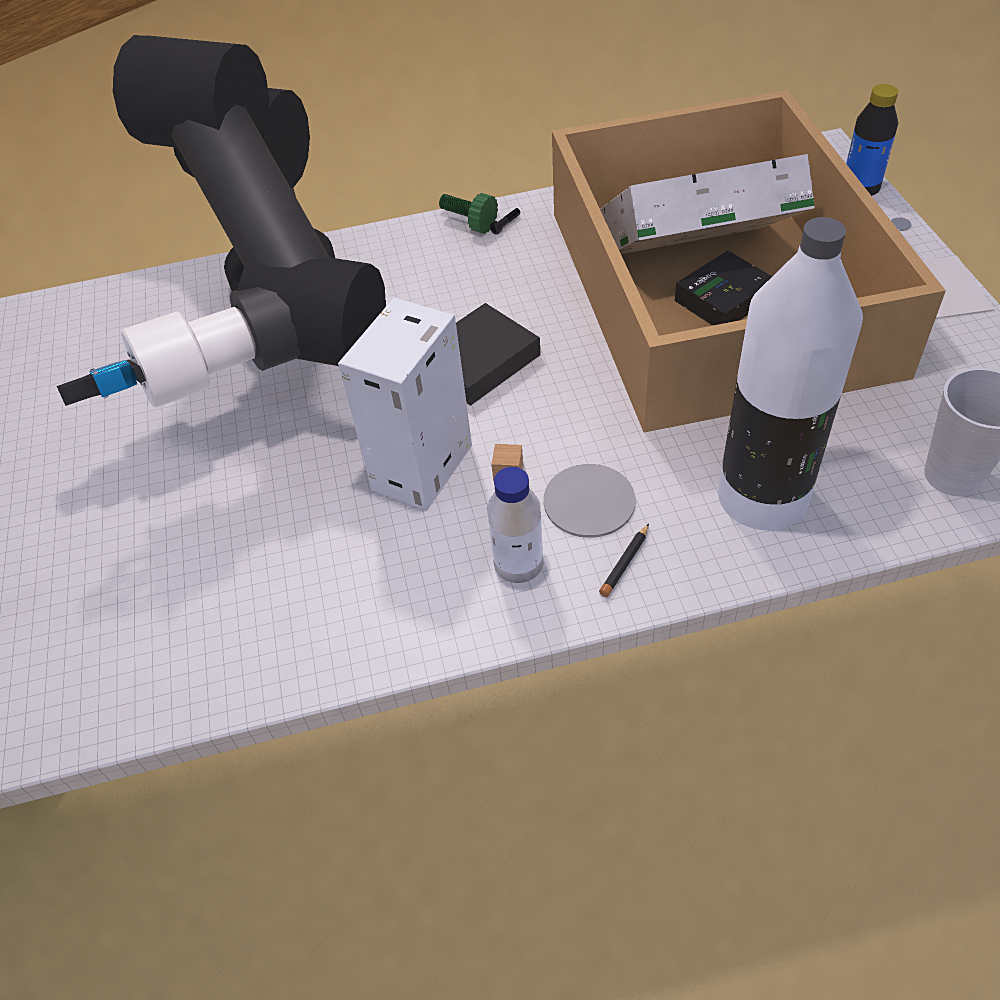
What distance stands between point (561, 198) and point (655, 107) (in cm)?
192.1

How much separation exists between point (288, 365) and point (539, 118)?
6.797ft

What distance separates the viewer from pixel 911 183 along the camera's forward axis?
257.5cm

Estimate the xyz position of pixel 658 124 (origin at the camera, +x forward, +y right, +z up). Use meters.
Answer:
(1.180, 0.194, 0.459)

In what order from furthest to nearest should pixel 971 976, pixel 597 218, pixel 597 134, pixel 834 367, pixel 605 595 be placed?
1. pixel 971 976
2. pixel 597 134
3. pixel 597 218
4. pixel 605 595
5. pixel 834 367

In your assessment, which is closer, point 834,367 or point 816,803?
point 834,367

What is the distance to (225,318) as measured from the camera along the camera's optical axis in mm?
909

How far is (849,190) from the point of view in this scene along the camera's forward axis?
1.066 m

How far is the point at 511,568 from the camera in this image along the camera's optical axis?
89.0 centimetres

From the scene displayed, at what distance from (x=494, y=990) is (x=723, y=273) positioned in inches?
41.66

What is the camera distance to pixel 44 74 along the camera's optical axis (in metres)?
3.284

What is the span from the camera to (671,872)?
4.927ft

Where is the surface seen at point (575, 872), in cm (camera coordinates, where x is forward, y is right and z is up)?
(151.1, 11.8, -58.3)

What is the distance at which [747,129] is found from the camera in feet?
3.970

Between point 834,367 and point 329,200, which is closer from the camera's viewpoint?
point 834,367

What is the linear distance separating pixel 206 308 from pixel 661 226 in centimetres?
56.1

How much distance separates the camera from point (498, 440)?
102.2 centimetres
